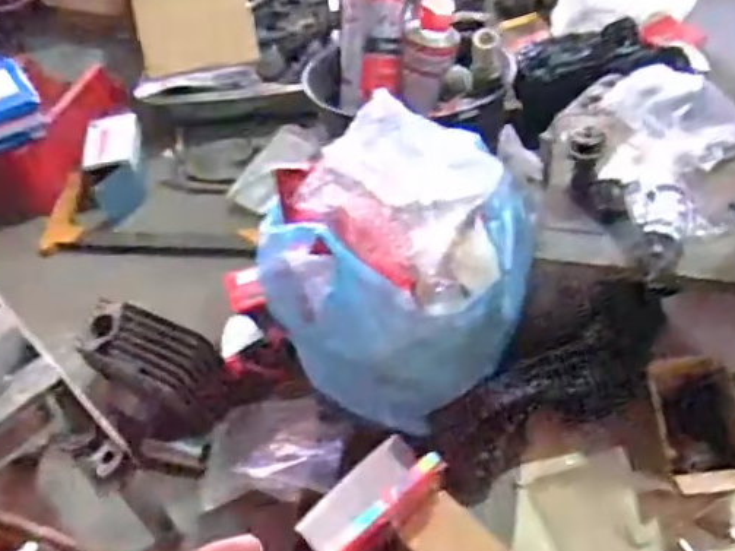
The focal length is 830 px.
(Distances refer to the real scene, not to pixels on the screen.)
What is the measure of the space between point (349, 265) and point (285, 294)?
10.7 cm

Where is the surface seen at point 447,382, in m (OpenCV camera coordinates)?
(0.071, 0.094, 0.725)

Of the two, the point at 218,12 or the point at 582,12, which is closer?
the point at 582,12

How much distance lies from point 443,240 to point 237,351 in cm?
29.4

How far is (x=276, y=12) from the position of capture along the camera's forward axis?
4.781 ft

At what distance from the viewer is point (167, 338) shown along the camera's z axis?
88.6 centimetres

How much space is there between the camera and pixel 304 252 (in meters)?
0.672

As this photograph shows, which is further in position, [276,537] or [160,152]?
[160,152]

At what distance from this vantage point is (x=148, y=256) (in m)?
1.212

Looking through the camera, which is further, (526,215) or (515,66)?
(515,66)

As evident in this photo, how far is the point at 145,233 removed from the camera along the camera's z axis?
1.193 metres

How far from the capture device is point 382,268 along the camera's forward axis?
0.655 m

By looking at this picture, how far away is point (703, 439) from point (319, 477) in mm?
364

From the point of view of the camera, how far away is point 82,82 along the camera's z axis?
1229mm

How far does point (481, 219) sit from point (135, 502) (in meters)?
0.422

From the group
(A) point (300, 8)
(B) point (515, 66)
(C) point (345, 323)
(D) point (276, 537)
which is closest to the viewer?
(C) point (345, 323)

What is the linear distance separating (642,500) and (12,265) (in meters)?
0.871

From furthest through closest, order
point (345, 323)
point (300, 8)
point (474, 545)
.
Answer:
point (300, 8) > point (474, 545) > point (345, 323)

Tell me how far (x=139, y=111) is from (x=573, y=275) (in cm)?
75.3

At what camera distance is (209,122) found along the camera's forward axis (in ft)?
4.166

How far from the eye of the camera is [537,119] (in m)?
1.125

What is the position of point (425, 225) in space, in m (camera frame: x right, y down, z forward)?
(0.049, -0.041, 0.686)

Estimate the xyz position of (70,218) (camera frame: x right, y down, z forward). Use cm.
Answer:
(-41.5, -8.0, 116.9)
